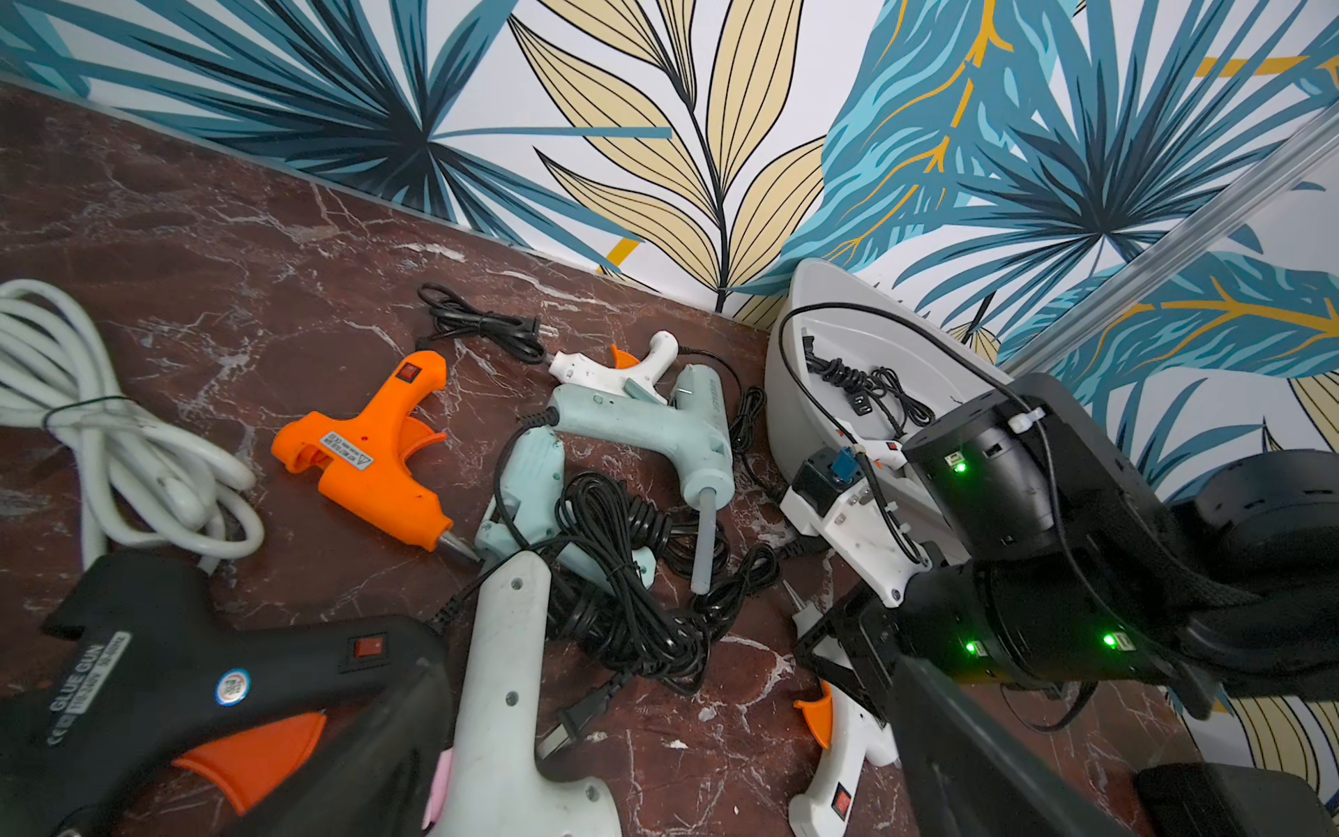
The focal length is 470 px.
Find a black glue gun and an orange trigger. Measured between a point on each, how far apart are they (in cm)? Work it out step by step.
Black glue gun: pixel (164, 681), depth ~ 17.6 cm
Orange trigger: pixel (248, 762), depth ~ 18.6 cm
Offset across the image ~ 4.2 cm
Depth offset = 18.6 - 17.6 = 1.0 cm
Straight-line distance = sqrt(offset across the image**2 + depth offset**2) = sqrt(4.2**2 + 1.0**2) = 4.3 cm
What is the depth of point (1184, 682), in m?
0.181
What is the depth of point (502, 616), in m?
0.237
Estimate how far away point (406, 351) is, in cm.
34.8
